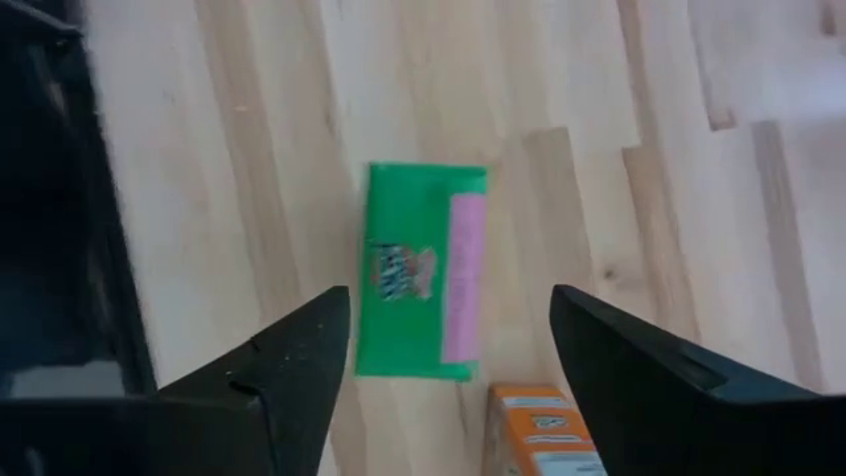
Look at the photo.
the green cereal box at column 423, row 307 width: 39 millimeters
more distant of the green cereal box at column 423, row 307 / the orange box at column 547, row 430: the orange box
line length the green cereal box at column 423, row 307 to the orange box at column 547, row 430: 116 millimeters
